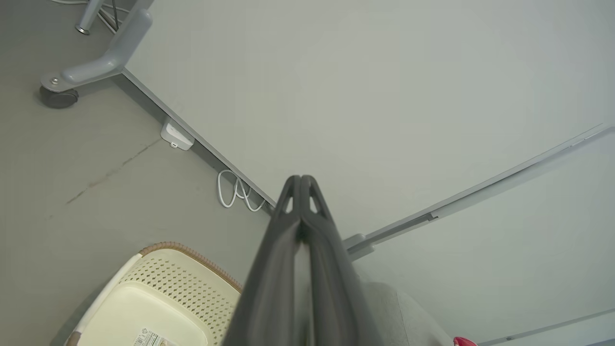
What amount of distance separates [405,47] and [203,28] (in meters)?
0.49

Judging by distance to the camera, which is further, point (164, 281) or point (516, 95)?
point (516, 95)

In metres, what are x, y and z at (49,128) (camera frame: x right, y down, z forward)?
(-0.558, -0.079, 0.478)

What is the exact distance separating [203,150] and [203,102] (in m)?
0.21

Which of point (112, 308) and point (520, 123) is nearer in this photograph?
point (112, 308)

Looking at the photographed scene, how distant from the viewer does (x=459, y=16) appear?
0.52m

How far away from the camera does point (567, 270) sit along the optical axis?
3.163ft

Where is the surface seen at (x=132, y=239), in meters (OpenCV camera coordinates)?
(-0.383, 0.164, 0.504)

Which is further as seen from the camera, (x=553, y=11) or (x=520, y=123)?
(x=520, y=123)

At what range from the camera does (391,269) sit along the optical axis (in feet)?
3.39

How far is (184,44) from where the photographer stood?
0.59 meters

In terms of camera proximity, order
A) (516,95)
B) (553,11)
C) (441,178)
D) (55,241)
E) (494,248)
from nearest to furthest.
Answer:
(55,241)
(553,11)
(516,95)
(441,178)
(494,248)

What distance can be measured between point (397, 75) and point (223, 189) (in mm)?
636

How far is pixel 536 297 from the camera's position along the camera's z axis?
1082mm

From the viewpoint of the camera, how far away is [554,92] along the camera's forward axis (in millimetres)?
590

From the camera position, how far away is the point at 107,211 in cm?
49.1

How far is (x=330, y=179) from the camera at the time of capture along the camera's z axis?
0.79 meters

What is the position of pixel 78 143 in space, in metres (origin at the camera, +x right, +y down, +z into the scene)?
(-0.521, -0.048, 0.512)

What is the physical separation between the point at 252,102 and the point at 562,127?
0.89 metres

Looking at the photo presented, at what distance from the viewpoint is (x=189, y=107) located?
26.89 inches

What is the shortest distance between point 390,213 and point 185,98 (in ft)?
2.54

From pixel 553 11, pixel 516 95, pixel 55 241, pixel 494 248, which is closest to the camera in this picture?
pixel 55 241

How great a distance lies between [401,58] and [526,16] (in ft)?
0.94
